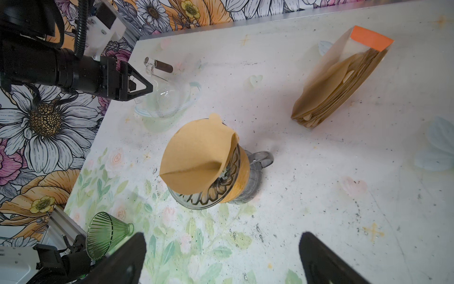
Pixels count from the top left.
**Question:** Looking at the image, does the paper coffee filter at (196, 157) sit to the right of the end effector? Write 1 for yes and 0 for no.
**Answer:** 0

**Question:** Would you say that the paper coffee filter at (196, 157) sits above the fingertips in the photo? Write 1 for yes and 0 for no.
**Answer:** 1

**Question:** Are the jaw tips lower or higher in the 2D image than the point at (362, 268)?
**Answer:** Higher

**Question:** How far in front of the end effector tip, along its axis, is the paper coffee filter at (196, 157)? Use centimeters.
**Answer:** Approximately 15.1 cm

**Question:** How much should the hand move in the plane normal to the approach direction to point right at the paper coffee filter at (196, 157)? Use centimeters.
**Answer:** Left 3.7 cm and down 3.2 cm

